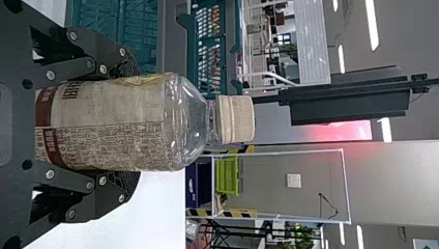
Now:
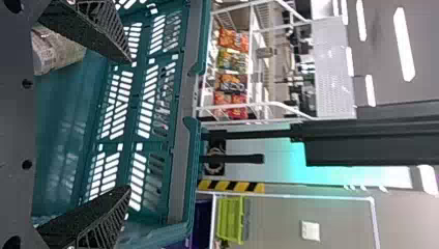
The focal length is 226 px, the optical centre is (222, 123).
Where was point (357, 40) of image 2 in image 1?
[331, 11]
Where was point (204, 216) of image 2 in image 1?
[205, 175]
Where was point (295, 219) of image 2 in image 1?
[282, 172]
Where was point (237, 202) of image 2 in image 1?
[233, 161]
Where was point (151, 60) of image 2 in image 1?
[200, 42]
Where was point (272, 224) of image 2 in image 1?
[262, 178]
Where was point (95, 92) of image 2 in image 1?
hidden
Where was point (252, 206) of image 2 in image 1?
[245, 165]
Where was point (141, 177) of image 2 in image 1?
hidden
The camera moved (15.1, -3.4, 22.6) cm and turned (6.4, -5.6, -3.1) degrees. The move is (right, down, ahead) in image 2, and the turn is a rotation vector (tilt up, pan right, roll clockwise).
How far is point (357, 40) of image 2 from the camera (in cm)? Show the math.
In image 1: (331, 11)
Lens distortion: small
Without the rotation = (331, 11) rotated by (-6.4, 5.6, 3.1) degrees = (359, 42)
Parallax in x = 359 - 357 = 2 px, too small to triangulate
Depth by eye ≈ 433.4 cm
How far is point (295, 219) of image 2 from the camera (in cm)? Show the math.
In image 1: (282, 172)
Lens distortion: small
Without the rotation = (282, 172) rotated by (-6.4, 5.6, 3.1) degrees = (305, 205)
Parallax in y = 205 - 219 = -14 px
Pixels from centre = 205 - 123 = 82 px
Depth = (focal length × move down - pixels from centre × move ahead) / parallax = (226 × (-3.4) - 82 × 22.6) / (-14) = (-768.4 - 1853.2) / (-14) = -2621.6 / (-14) = 187.3 cm
